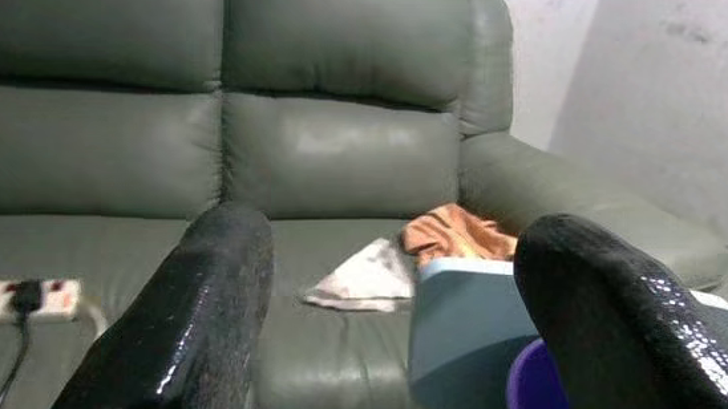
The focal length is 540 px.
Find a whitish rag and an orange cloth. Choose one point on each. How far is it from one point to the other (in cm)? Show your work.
Whitish rag: pixel (359, 282), depth ~ 85.9 cm
Orange cloth: pixel (456, 234), depth ~ 97.7 cm
Offset across the image ~ 18.7 cm
Depth offset = 97.7 - 85.9 = 11.8 cm
Straight-line distance = sqrt(offset across the image**2 + depth offset**2) = sqrt(18.7**2 + 11.8**2) = 22.1 cm
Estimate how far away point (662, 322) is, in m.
0.064
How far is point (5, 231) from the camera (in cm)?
83.0
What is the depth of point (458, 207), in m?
1.054
